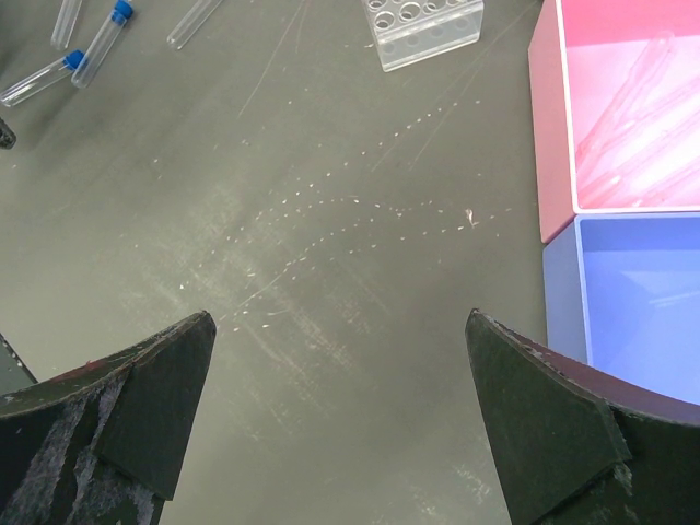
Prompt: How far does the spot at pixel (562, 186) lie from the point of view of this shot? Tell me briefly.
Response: Along the camera's viewing axis, the spot at pixel (562, 186) is 233 millimeters out.

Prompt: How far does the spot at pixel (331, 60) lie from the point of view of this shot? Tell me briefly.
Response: Along the camera's viewing axis, the spot at pixel (331, 60) is 341 millimeters out.

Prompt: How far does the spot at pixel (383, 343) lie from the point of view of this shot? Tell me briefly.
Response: Along the camera's viewing axis, the spot at pixel (383, 343) is 292 millimeters out.

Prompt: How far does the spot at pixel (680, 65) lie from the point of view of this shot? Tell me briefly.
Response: Along the camera's viewing axis, the spot at pixel (680, 65) is 288 millimeters out.

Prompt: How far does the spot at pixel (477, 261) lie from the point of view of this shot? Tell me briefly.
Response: Along the camera's viewing axis, the spot at pixel (477, 261) is 291 millimeters out.

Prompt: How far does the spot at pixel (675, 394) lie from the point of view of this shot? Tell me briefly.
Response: Along the camera's viewing axis, the spot at pixel (675, 394) is 252 millimeters out.

